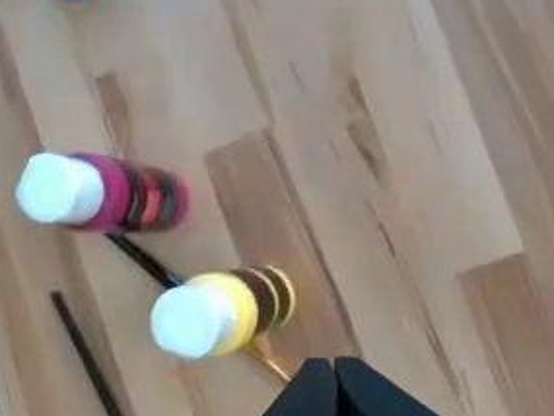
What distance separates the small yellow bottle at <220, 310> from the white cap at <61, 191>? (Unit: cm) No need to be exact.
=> 8 centimeters.
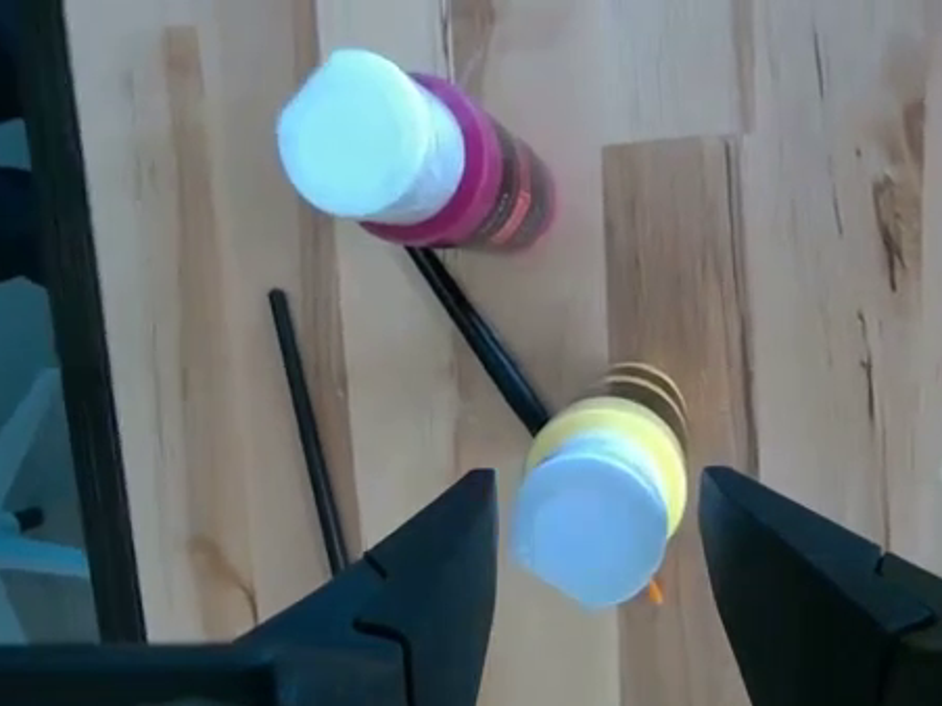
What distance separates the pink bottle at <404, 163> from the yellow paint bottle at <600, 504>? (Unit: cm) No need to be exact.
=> 6 centimeters.
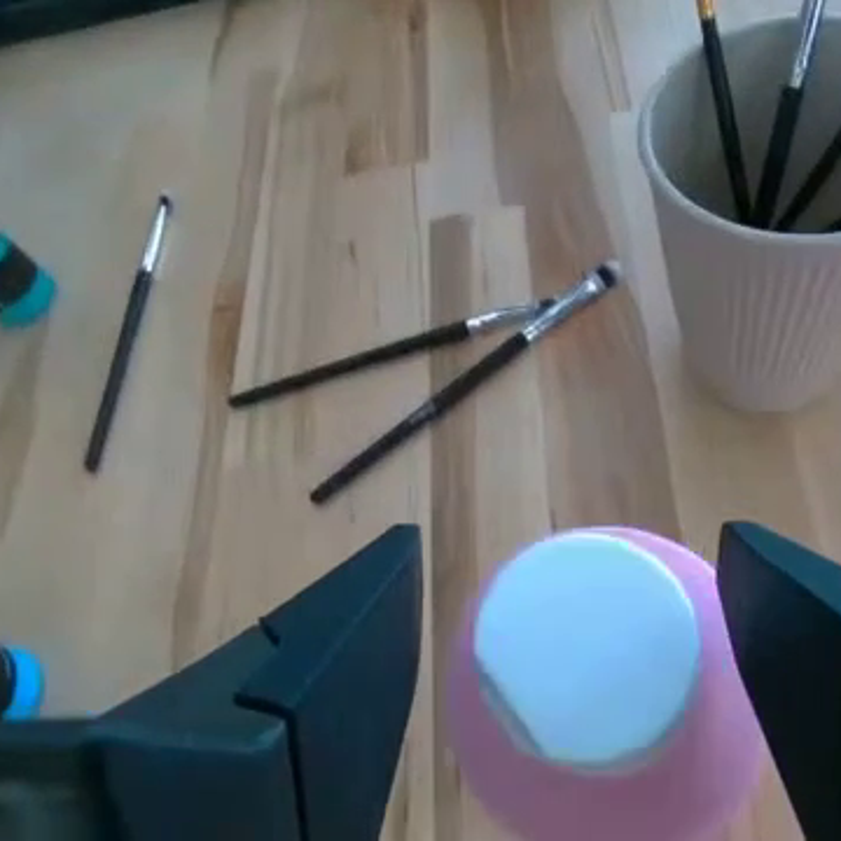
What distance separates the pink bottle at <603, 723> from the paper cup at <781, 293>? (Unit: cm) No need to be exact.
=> 14 centimeters.
